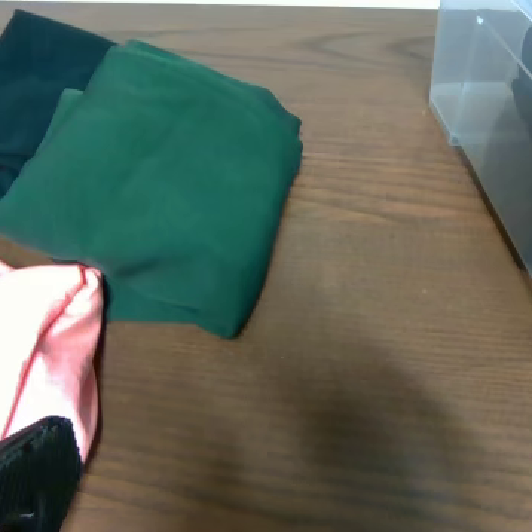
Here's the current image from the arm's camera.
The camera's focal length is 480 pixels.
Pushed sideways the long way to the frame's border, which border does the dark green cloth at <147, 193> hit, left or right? right
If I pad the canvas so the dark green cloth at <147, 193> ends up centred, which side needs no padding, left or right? right
